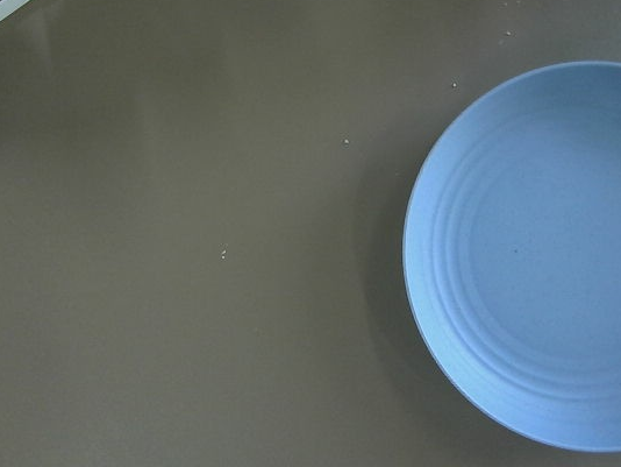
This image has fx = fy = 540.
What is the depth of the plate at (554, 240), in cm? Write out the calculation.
True size ≈ 22.1 cm
Edge pixels: (552, 65), (552, 444)
Size in the image = 444 - 65 = 379 px
Distance = focal length × true size / size in the image = 540 × 22.1 / 379 = 31.5 cm
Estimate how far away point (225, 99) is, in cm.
35.0
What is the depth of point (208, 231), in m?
0.345
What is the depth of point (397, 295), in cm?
34.2
